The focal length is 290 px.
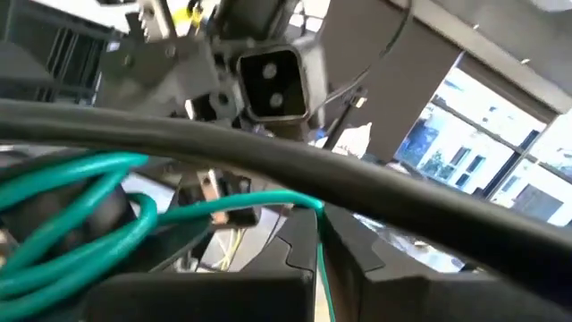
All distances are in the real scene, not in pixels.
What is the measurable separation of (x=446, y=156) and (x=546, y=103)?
1274 mm

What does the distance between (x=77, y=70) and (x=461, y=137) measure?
4.19 m

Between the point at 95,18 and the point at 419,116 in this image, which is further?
the point at 419,116

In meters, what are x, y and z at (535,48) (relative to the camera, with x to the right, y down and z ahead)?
(2.669, -1.238, 3.120)

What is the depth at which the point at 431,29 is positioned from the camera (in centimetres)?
306.3

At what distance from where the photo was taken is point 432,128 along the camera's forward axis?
11.609 ft

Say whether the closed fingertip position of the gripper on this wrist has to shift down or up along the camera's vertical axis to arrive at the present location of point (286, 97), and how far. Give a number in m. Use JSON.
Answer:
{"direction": "up", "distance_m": 0.058}

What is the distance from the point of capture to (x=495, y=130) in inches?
141.23

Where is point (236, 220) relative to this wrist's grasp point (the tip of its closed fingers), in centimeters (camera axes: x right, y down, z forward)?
(-4.8, 2.1, 8.7)

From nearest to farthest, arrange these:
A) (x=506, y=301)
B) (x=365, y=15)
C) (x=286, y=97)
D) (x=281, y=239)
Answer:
1. (x=506, y=301)
2. (x=281, y=239)
3. (x=286, y=97)
4. (x=365, y=15)

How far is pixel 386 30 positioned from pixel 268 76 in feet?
10.86

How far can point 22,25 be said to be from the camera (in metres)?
2.00

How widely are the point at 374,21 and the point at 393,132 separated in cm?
125.2

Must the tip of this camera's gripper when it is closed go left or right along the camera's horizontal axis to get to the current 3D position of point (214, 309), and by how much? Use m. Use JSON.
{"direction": "left", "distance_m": 0.020}

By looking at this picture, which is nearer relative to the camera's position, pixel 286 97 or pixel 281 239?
pixel 281 239

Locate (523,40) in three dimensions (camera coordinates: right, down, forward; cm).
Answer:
(250.2, -131.1, 308.2)

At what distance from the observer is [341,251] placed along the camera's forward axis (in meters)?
0.07

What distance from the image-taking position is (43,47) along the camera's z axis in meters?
2.17

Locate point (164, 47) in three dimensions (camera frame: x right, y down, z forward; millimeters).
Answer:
(-61, -55, 138)

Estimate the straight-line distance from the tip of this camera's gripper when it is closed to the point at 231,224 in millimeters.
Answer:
106

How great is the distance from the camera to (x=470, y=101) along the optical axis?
11.278ft

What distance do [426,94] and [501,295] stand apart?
3.68 metres

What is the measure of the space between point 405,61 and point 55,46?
10.644 feet

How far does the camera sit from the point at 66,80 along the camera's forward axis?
245.0 centimetres

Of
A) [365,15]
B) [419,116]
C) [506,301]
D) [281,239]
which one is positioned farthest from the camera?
[419,116]

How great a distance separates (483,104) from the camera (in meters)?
3.46

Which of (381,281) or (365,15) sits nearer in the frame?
(381,281)
